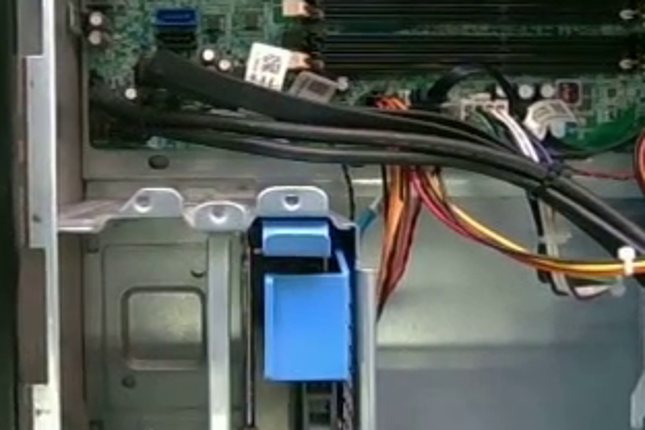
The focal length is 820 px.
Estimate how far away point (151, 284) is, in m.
0.354
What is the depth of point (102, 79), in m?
0.331
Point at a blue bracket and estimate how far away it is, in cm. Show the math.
Pixel: (309, 306)
Edges: (305, 219), (309, 378)
Size in pixels = √((309 − 305)² + (378 − 219)²) = 159 px
Real size ≈ 3.9 cm
Distance = focal length × real size / size in pixels = 820 × 3.9 / 159 = 20.1 cm
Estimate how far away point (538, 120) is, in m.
0.331
